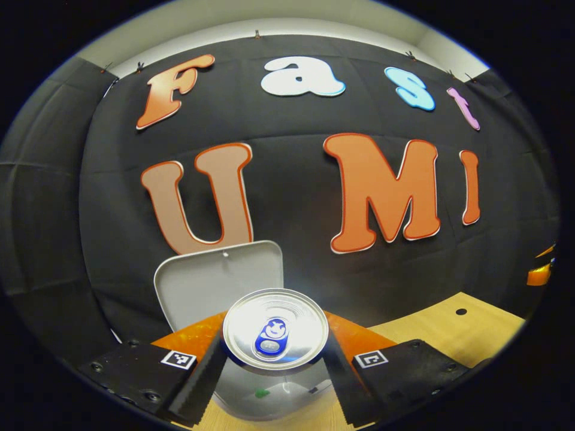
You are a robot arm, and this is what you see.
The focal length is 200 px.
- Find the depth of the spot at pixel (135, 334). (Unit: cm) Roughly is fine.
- 39 cm
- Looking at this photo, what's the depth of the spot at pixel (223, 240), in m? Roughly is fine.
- 0.43 m
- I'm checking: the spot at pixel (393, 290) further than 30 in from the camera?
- no
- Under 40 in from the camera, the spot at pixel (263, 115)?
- yes
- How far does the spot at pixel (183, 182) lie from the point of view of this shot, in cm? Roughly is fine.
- 42 cm
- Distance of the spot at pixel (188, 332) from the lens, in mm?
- 82 mm
